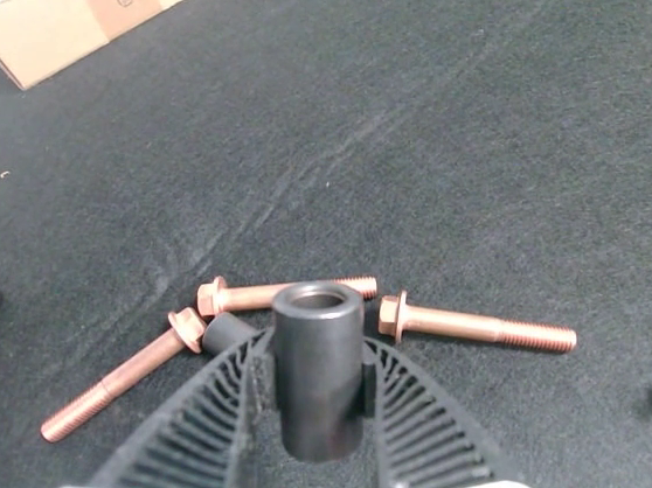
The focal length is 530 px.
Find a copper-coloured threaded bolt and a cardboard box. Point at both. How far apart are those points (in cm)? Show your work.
Copper-coloured threaded bolt: at (188, 327), depth: about 22.2 cm
Cardboard box: at (46, 27), depth: about 30.7 cm
Gap across the image: about 19.3 cm
Depth gap = 30.7 - 22.2 = 8.5 cm
Straight-line distance = sqrt(gap across the image^2 + depth gap^2) = sqrt(19.3^2 + 8.5^2) = 21.1 cm
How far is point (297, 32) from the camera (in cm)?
32.5
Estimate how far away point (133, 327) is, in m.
0.24
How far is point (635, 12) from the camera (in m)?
0.29
